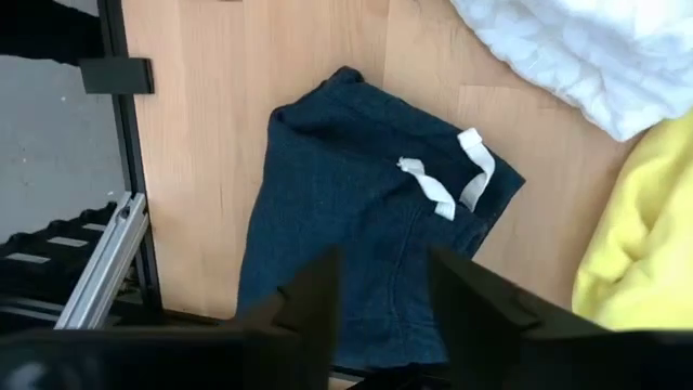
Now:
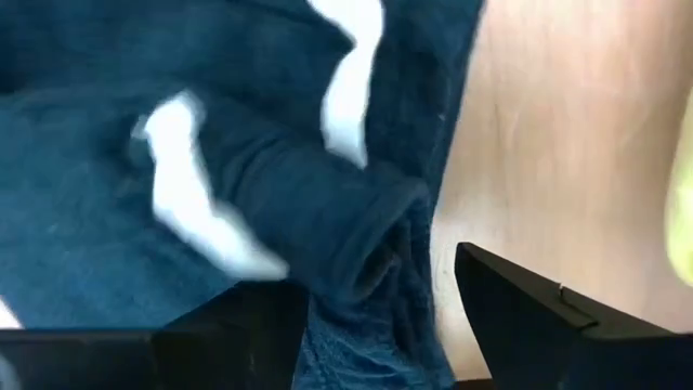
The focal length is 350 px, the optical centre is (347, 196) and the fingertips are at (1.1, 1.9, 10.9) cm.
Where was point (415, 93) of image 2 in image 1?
[488, 203]
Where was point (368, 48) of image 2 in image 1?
[487, 175]
